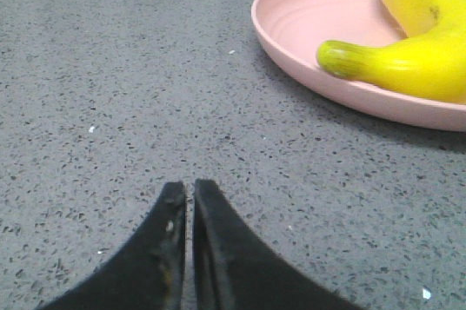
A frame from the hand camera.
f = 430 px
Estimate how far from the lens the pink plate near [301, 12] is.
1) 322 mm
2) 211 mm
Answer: 1) 322 mm
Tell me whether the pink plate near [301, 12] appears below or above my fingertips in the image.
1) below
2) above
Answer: 2) above
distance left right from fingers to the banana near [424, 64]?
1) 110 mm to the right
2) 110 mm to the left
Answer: 1) 110 mm to the right
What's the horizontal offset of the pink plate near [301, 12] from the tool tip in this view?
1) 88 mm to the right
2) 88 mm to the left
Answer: 1) 88 mm to the right
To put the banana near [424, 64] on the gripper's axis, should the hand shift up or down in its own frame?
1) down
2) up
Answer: 2) up
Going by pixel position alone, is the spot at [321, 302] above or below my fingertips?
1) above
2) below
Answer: 2) below
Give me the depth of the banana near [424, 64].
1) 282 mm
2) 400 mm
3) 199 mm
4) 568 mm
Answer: 3) 199 mm
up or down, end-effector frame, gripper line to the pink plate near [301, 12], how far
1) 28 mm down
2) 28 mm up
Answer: 2) 28 mm up
